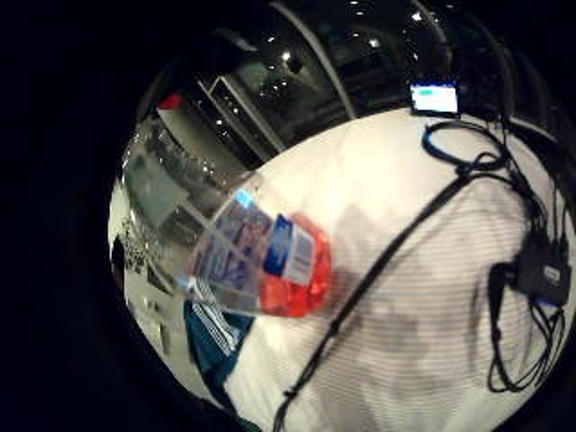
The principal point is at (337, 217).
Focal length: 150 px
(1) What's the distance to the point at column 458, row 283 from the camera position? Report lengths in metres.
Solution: Approx. 0.096 metres.
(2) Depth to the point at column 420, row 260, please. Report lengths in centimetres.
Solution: Approx. 12.7 centimetres.
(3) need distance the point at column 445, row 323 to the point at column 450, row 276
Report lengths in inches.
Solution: Approx. 1.7 inches.
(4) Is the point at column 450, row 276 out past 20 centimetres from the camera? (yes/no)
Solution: No.
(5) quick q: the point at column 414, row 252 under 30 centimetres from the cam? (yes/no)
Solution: Yes.
